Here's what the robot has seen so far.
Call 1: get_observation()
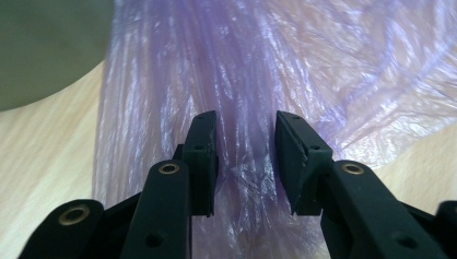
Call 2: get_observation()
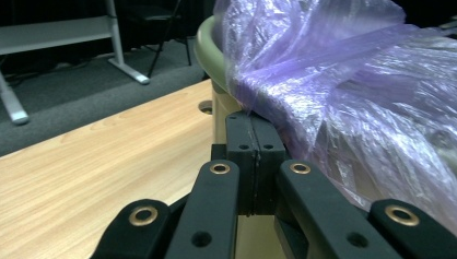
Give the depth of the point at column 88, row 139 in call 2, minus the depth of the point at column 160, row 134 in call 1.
9.3 inches
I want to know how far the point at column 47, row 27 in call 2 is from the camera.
59.2 inches
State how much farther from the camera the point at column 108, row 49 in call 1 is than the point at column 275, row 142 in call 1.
1.2 inches
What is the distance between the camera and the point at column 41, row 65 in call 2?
65.8 inches
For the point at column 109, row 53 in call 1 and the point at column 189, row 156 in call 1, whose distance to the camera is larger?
the point at column 109, row 53 in call 1
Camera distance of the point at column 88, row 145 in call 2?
12.9 inches
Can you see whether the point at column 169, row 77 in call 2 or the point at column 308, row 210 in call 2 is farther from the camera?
the point at column 169, row 77 in call 2
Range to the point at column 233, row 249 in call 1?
3.3 inches
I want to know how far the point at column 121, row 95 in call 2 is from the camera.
63.1 inches
